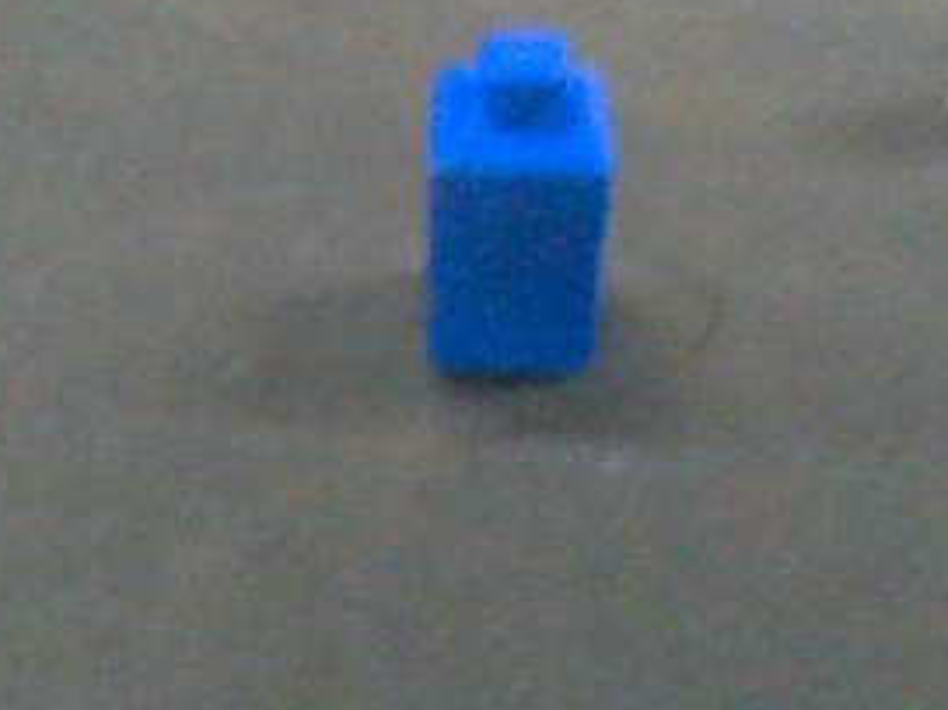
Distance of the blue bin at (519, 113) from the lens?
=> I'd estimate 35.1 cm.
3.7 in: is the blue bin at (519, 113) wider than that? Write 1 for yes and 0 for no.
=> 0
